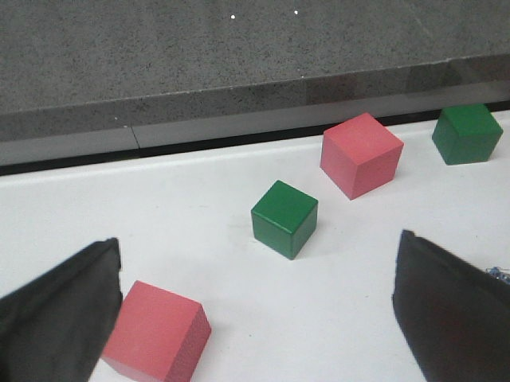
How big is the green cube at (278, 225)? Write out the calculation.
True size ~ 6.6 cm
Edges: (267, 245), (300, 191)
Apparent size = sqrt((300 - 267)**2 + (245 - 191)**2) = 63 px
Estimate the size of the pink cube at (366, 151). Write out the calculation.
True size ~ 8.6 cm
Edges: (325, 172), (395, 137)
Apparent size = sqrt((395 - 325)**2 + (172 - 137)**2) = 78 px
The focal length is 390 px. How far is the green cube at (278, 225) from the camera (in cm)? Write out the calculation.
Depth = focal length * true size / apparent size = 390 * 6.6 / 63 = 40.9 cm
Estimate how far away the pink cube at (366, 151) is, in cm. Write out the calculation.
Depth = focal length * true size / apparent size = 390 * 8.6 / 78 = 43.0 cm
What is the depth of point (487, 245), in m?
0.392
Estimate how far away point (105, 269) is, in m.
0.102
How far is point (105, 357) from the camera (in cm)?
29.2
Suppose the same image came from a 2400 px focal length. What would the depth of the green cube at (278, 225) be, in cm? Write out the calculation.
Depth = focal length * true size / apparent size = 2400 * 6.6 / 63 = 251.4 cm
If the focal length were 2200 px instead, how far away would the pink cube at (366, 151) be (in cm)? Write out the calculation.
Depth = focal length * true size / apparent size = 2200 * 8.6 / 78 = 242.6 cm
